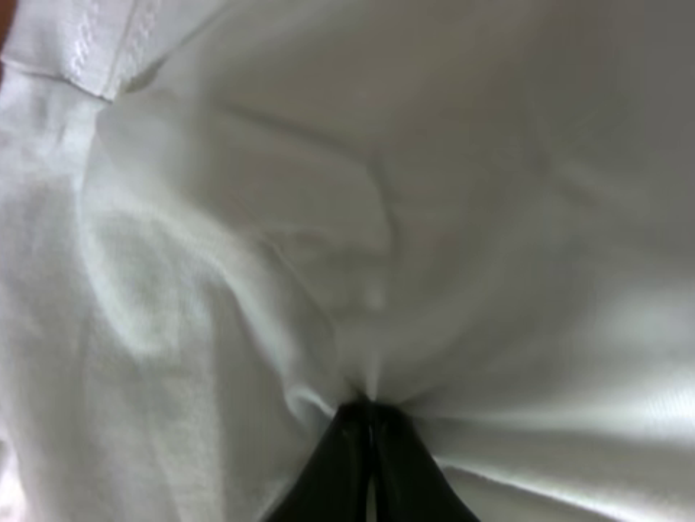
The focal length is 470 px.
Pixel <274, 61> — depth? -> 84 mm
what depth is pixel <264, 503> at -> 106 mm
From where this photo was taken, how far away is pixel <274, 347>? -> 96 mm
